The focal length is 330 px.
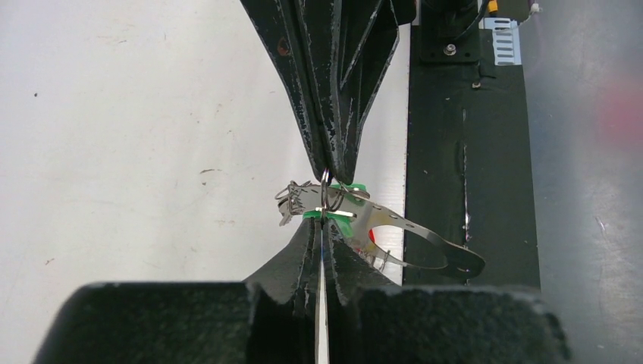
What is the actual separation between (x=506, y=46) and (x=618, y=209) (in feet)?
0.704

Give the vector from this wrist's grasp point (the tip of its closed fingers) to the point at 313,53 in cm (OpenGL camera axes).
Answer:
(-0.3, 6.5, 3.2)

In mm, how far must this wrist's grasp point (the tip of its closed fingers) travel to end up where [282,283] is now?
74

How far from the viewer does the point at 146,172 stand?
41.6 centimetres

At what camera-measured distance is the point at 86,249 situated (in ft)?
1.310

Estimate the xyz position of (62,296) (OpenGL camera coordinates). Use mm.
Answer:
(-313, -132, -387)

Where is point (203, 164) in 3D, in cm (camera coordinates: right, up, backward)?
(-15.1, 2.6, -40.7)

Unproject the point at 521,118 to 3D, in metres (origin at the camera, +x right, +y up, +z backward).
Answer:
(0.217, 0.074, -0.363)

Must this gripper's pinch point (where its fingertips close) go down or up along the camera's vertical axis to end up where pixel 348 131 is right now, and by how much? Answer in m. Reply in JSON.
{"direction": "up", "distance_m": 0.041}

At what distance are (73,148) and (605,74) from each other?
667mm

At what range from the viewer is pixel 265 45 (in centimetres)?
12.5

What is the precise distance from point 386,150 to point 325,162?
253 millimetres

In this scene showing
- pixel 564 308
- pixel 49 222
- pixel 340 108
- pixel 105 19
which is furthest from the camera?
pixel 105 19

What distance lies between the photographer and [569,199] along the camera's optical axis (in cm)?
33.1

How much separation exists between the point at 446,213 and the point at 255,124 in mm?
249

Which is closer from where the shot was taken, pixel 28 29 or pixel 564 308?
pixel 564 308

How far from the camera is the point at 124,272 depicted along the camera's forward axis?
383 millimetres

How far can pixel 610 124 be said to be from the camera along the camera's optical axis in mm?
347

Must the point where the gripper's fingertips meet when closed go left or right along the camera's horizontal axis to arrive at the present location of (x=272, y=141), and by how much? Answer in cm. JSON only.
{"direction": "left", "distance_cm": 6.3}

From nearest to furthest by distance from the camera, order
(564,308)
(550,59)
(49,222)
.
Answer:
1. (564,308)
2. (550,59)
3. (49,222)

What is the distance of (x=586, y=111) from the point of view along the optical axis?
0.354 metres

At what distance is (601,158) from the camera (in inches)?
13.32

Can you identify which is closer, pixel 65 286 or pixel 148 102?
pixel 65 286

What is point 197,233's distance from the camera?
0.383 metres

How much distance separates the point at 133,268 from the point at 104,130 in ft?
0.652

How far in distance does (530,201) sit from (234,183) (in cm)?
32.5

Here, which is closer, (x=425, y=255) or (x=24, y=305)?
(x=425, y=255)
